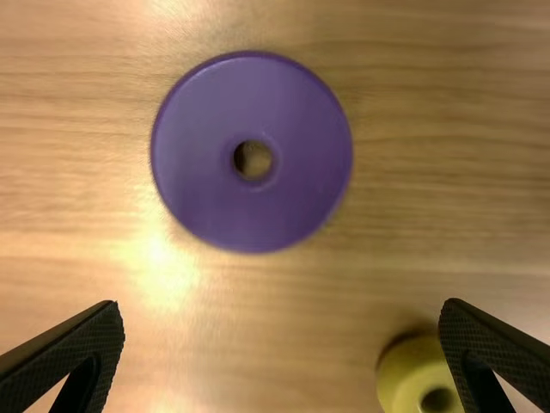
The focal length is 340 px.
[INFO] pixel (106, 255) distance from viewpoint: 15cm.
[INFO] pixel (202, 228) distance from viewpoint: 13cm.
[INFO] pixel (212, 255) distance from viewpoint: 15cm.
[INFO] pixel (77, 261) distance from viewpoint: 15cm.
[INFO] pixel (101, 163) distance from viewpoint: 14cm.
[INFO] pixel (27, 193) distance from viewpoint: 14cm.
